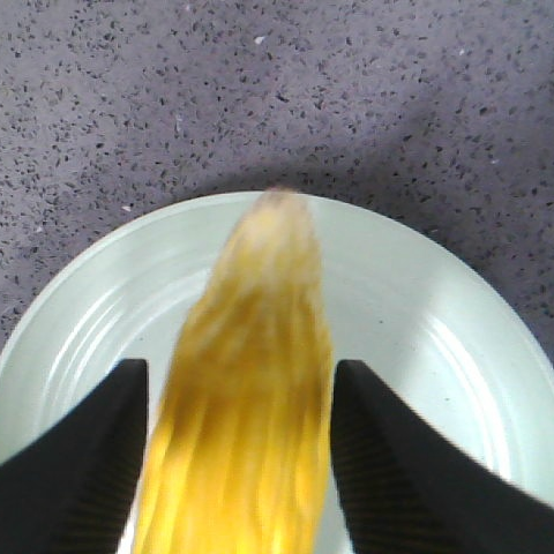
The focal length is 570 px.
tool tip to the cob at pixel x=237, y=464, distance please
1.2 centimeters
